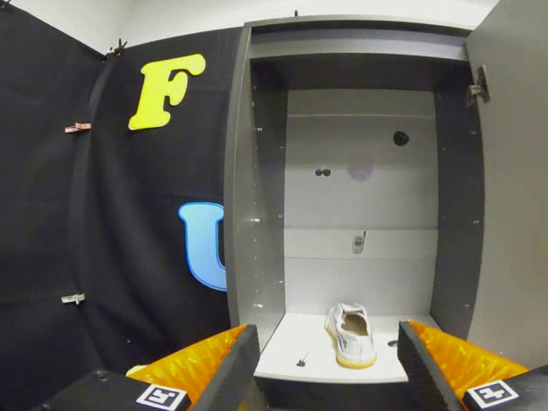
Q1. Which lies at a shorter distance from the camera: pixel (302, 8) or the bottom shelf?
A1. the bottom shelf

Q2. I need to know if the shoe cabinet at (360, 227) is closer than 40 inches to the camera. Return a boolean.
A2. true

